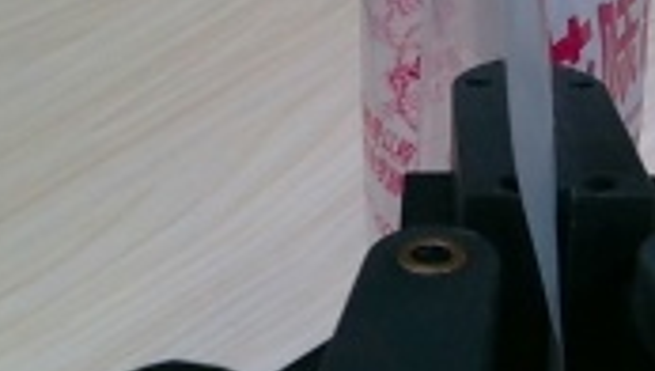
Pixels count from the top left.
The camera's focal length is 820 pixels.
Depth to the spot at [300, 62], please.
about 374 mm

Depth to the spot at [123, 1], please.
about 423 mm

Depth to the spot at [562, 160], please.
about 87 mm

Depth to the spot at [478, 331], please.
about 66 mm

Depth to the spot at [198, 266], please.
about 324 mm

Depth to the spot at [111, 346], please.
about 313 mm

